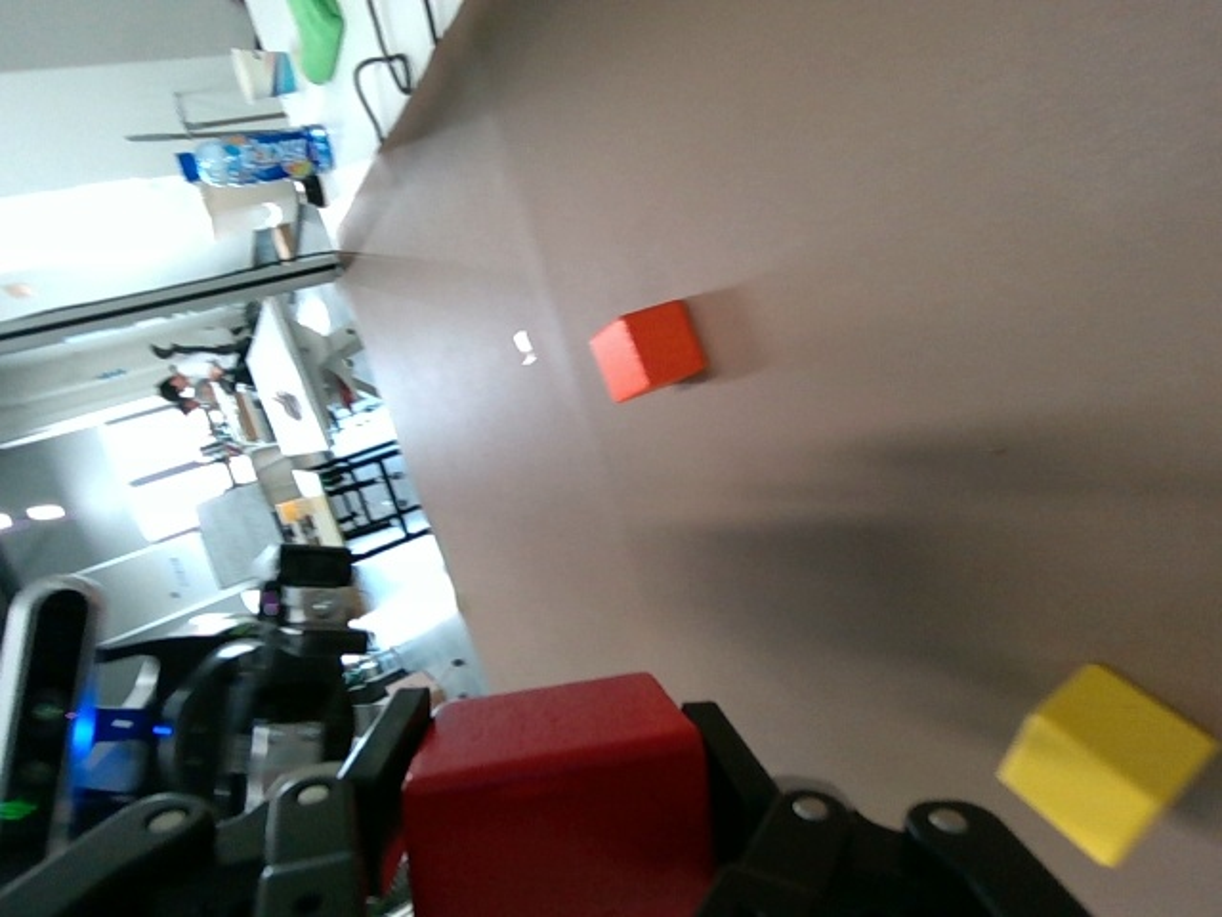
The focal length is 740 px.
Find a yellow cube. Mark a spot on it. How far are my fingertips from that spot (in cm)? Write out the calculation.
Where the fingertips would meet: pixel (567, 730), depth ≈ 16.4 cm
Yellow cube: pixel (1100, 759), depth ≈ 28.2 cm
Ahead = object depth - fingertip depth = 28.2 - 16.4 = 11.8 cm
Right of the fingertips ≈ 19.8 cm
Down from the fingertips ≈ 5.5 cm
Straight-line distance = √(ahead² + right² + down²) = √(11.8² + 19.8² + 5.5²) = 23.7 cm
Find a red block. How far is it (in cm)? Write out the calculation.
Position in the image: (558, 801)
Edge pixels: (403, 795), (707, 795)
Span in pixels = 707 - 403 = 304 px
Real span ≈ 5.1 cm
Depth = focal length × real span / span in pixels = 740 × 5.1 / 304 = 12.4 cm
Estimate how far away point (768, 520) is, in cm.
48.3
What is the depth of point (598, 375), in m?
0.61
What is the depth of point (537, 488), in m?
0.82
